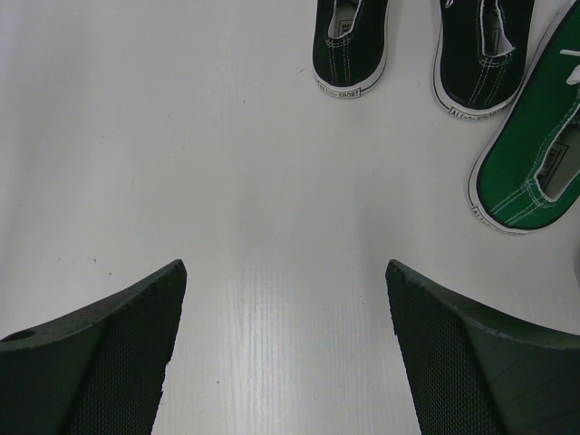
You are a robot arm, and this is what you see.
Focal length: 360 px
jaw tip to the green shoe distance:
0.160 m.
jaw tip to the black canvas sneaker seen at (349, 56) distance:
0.194 m.
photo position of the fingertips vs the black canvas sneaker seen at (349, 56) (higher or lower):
Lower.
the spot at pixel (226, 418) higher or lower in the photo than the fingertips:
Lower.
